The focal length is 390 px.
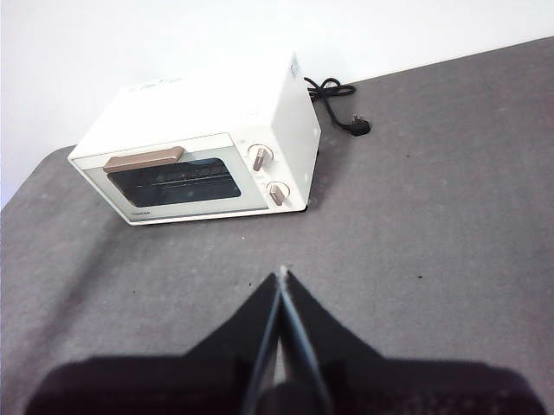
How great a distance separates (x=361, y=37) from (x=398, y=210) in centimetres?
42.4

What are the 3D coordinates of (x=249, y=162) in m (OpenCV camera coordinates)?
(-0.050, -0.065, 0.571)

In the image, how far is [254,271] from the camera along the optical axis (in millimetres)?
617

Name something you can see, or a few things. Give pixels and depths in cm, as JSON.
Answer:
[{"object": "oven", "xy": [198, 142], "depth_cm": 55.7}]

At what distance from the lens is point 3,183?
1.198 meters

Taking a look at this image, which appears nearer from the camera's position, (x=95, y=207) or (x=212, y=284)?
(x=212, y=284)

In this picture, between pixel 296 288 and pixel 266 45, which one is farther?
pixel 266 45

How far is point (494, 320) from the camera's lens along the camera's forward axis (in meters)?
0.454

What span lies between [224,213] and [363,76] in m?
0.467

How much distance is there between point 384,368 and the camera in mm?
57

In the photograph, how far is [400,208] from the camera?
0.607 meters

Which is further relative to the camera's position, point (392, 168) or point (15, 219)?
point (15, 219)

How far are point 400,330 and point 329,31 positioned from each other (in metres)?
0.625

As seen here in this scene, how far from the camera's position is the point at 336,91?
0.887 metres

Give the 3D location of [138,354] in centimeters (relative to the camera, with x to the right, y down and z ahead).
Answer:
(-21.6, 21.9, 58.0)

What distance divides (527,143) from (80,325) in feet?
2.565

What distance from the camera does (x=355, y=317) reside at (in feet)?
1.675

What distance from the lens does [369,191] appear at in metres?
0.654
